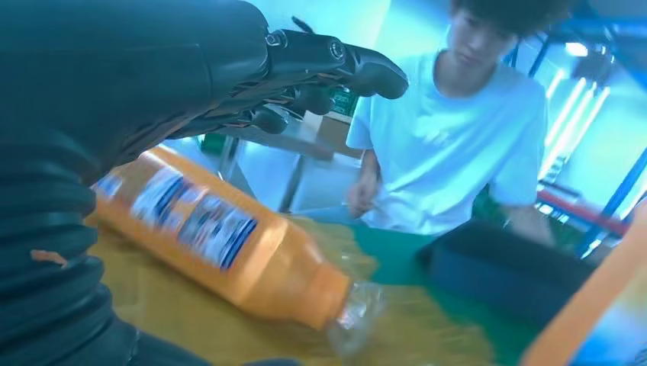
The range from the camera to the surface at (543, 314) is 33.3 cm.
